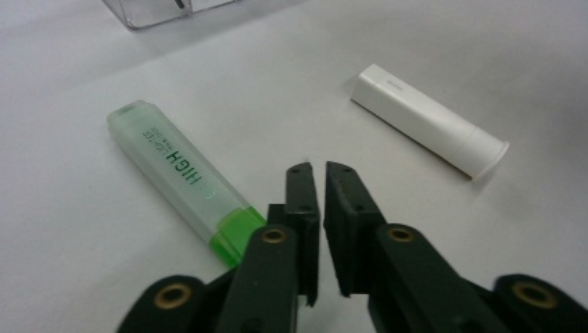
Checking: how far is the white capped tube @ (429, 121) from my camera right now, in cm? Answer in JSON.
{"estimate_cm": 16.7}
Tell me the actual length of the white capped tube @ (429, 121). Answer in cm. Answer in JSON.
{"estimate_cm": 8.7}
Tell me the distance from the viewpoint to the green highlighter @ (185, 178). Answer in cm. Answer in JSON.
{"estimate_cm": 13.0}
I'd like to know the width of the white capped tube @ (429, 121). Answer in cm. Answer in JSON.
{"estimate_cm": 2.5}
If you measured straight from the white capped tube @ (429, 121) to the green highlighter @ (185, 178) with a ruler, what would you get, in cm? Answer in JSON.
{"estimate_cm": 13.1}
